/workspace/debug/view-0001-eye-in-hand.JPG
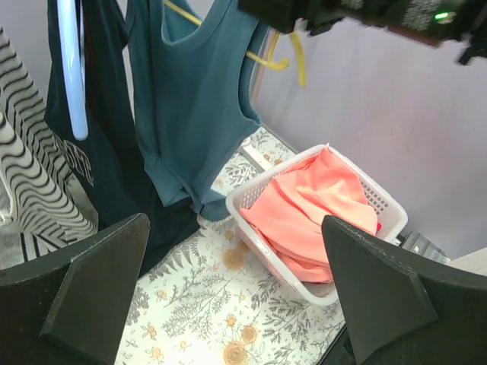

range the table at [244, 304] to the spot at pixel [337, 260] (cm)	46.7
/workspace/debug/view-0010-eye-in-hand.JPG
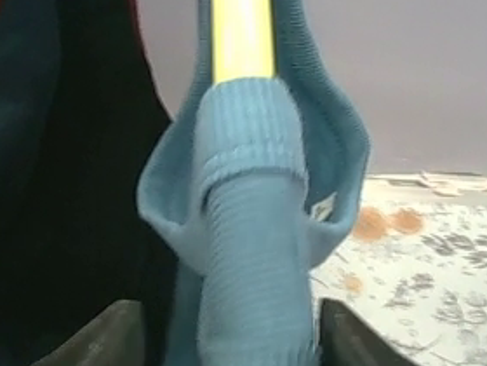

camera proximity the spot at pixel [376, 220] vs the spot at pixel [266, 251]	spot at pixel [266, 251]
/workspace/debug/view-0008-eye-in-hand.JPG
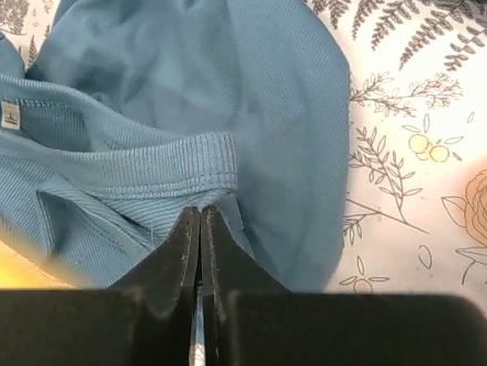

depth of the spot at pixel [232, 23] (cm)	23.3
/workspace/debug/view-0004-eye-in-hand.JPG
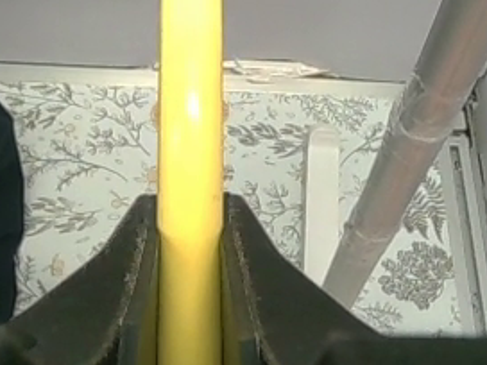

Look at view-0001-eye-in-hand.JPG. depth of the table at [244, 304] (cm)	55.4
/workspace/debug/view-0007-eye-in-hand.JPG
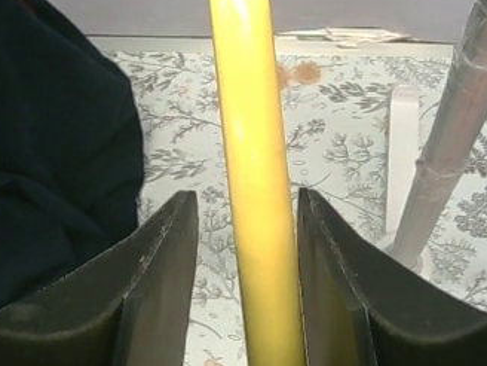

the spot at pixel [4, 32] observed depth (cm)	37.5
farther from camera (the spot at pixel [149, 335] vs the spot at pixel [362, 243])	spot at pixel [362, 243]
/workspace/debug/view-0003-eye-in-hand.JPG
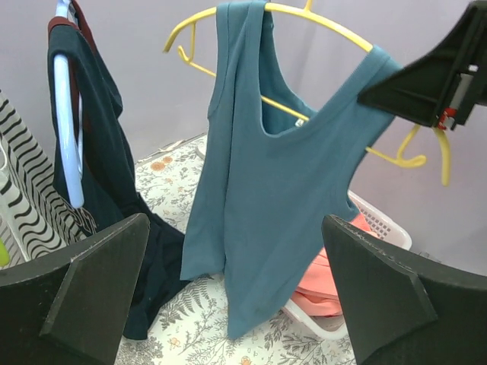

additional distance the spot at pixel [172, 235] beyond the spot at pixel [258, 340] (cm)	8.7
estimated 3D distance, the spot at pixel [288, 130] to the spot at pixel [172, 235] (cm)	38.5
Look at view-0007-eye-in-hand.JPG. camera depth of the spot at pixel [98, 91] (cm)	48.6
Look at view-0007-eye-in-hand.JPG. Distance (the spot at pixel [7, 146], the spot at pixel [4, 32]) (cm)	9.8
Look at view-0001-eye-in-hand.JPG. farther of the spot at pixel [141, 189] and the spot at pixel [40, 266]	spot at pixel [141, 189]
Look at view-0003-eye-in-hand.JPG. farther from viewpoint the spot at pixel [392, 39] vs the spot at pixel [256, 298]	spot at pixel [392, 39]
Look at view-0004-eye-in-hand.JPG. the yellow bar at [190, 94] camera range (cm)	12.1
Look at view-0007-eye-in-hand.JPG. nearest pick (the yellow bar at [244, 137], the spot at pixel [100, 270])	spot at pixel [100, 270]
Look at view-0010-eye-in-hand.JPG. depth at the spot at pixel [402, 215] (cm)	66.9
